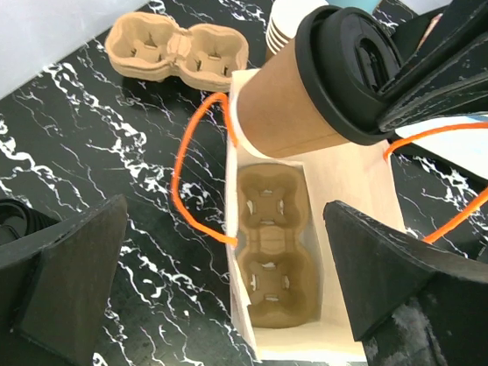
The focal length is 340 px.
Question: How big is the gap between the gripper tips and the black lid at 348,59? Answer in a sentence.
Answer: The separation between the fingertips and the black lid at 348,59 measures 10.4 cm.

